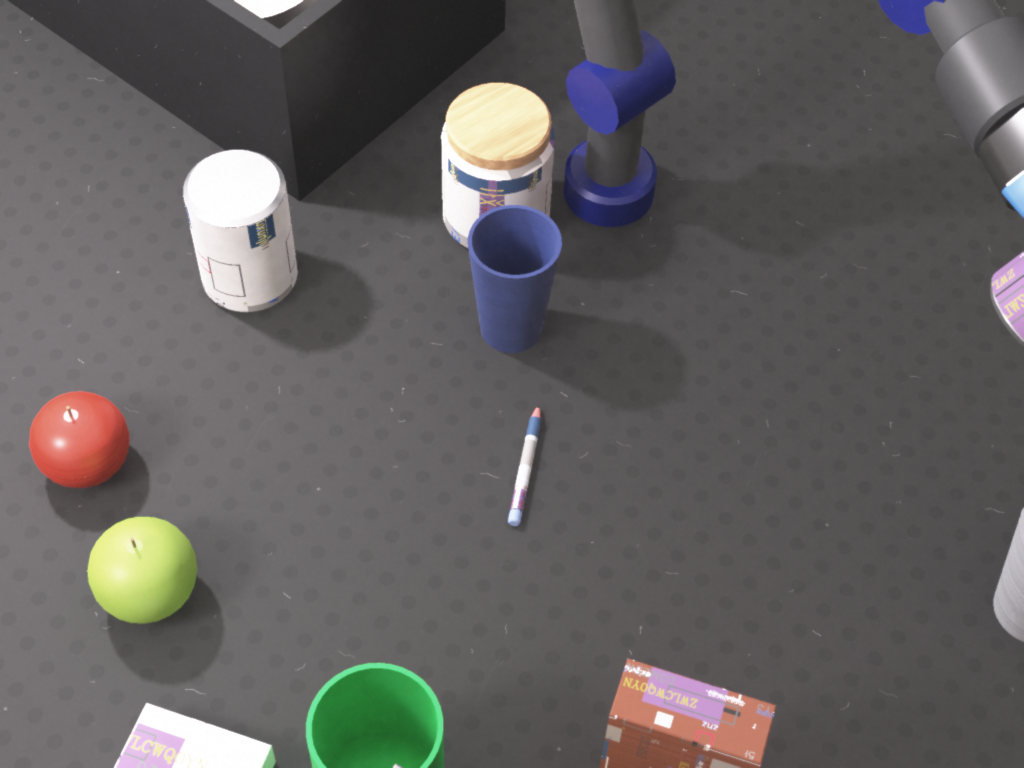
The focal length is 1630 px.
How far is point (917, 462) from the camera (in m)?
1.19
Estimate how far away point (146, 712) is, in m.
1.04
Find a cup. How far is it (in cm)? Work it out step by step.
Position in the image: (513, 252)
Endpoints: (515, 205), (515, 352)
Size in the image = 352 - 205 = 147 px
True size ≈ 11.5 cm
Distance = focal length · true size / size in the image = 1630 · 11.5 / 147 = 127.5 cm
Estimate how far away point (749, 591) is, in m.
1.13
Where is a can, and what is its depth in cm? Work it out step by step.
Position in the image: (241, 230)
Endpoints: (226, 151), (260, 310)
Size in the image = √((260 - 226)² + (310 - 151)²) = 163 px
True size ≈ 12.6 cm
Distance = focal length · true size / size in the image = 1630 · 12.6 / 163 = 126.0 cm
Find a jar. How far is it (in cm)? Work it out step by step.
Position in the image: (495, 154)
Endpoints: (442, 165), (552, 165)
Size in the image = 552 - 442 = 110 px
True size ≈ 8.3 cm
Distance = focal length · true size / size in the image = 1630 · 8.3 / 110 = 123.0 cm
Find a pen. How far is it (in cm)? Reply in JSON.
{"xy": [525, 468], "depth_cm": 117.3}
